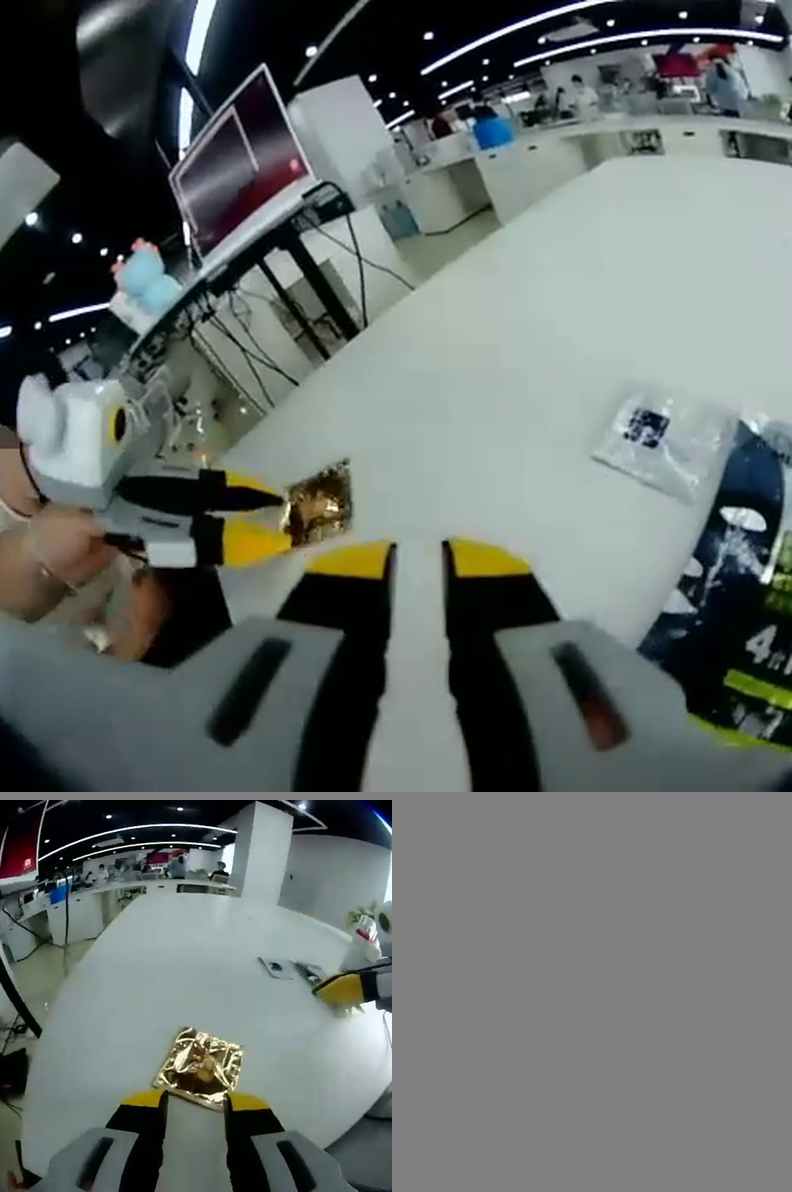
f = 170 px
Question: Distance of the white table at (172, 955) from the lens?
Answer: roughly 27.9cm

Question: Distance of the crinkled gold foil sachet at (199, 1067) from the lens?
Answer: roughly 13.4cm

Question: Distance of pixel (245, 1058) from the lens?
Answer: roughly 14.5cm

